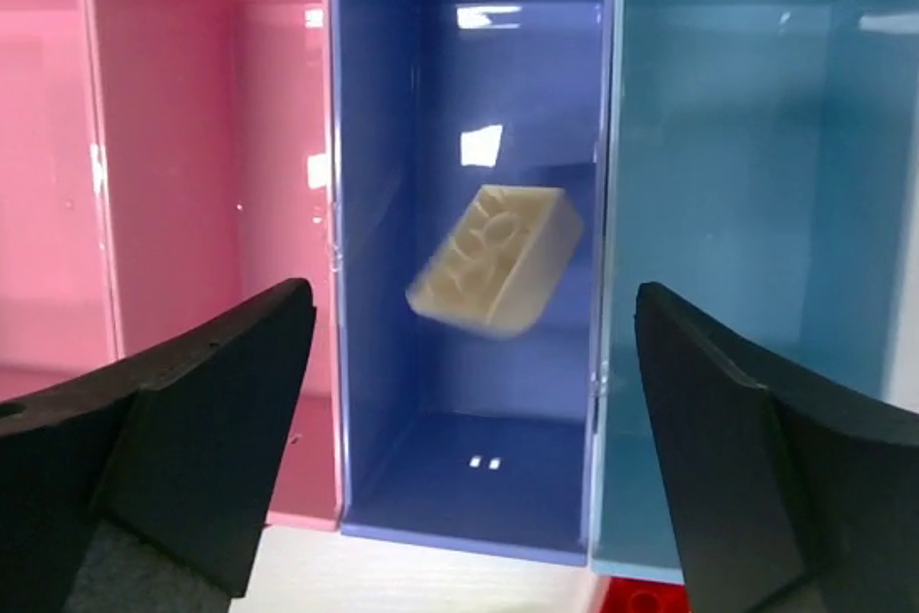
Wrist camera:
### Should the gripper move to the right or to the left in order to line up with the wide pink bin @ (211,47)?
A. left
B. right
A. left

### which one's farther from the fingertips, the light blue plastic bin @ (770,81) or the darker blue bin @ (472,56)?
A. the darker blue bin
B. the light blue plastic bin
B. the light blue plastic bin

